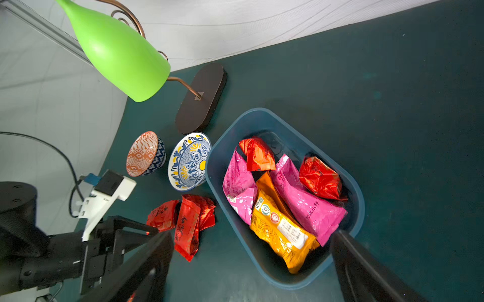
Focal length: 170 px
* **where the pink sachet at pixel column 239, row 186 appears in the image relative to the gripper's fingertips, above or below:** above
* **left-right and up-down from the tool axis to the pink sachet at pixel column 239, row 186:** left: 0.009 m; down: 0.097 m
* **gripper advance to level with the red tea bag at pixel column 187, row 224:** 0.179 m
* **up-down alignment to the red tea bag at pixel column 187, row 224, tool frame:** down: 0.192 m
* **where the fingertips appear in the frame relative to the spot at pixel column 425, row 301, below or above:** above
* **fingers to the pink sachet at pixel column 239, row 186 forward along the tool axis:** 0.174 m
